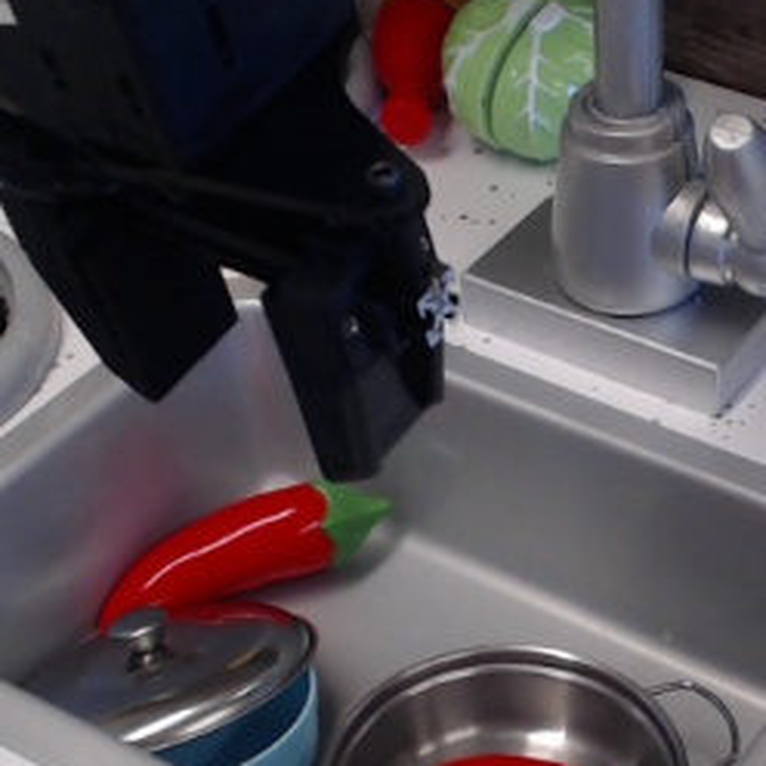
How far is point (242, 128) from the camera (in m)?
0.303
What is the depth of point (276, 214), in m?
0.317
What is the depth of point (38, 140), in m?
0.326
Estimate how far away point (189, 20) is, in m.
0.284
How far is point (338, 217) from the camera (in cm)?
29.0
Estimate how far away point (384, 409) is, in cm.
33.9
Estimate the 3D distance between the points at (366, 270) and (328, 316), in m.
0.010
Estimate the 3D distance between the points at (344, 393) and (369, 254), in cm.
2.5
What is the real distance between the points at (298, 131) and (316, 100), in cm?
0.8
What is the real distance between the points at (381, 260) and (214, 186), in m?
0.028
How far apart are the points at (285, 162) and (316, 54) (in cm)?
2.6
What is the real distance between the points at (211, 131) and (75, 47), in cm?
2.3
